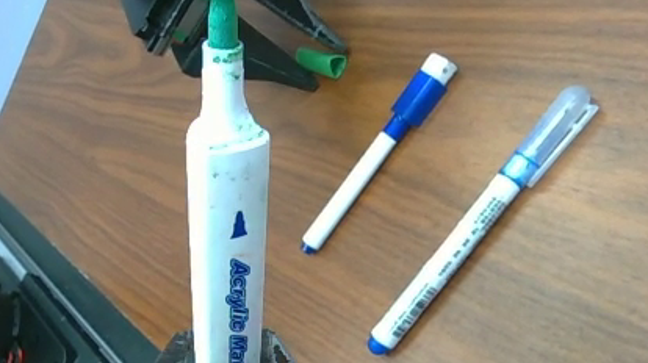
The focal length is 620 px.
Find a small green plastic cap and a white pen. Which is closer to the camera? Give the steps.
Small green plastic cap: pixel (321, 63), depth ≈ 33.6 cm
White pen: pixel (572, 110), depth ≈ 23.8 cm
Depths: 23.8 < 33.6
Closer to the camera: white pen
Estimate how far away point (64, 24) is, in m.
0.624
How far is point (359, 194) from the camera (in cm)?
31.0
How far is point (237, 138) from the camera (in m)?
0.087
